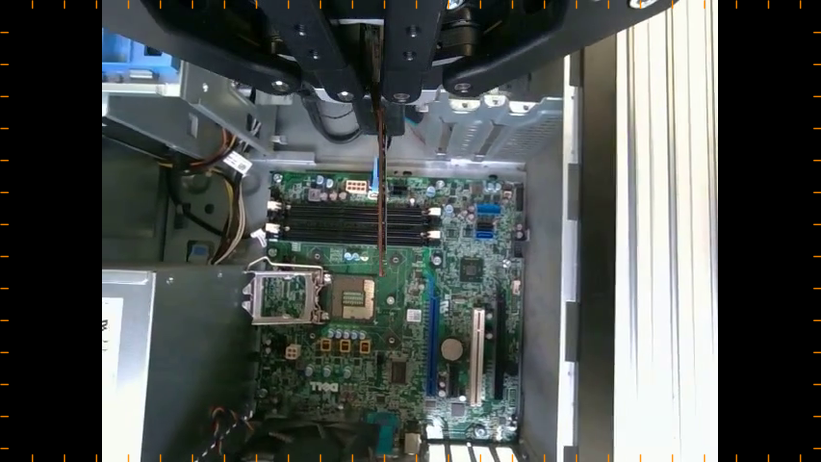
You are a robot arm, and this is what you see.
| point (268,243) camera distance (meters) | 0.37 |
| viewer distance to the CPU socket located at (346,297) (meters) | 0.36 |
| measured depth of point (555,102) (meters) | 0.23 |
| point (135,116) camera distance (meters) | 0.25 |
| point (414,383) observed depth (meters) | 0.35 |
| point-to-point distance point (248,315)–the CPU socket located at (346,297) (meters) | 0.09 |
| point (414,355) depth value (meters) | 0.36 |
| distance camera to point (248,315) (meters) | 0.35 |
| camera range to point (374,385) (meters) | 0.35 |
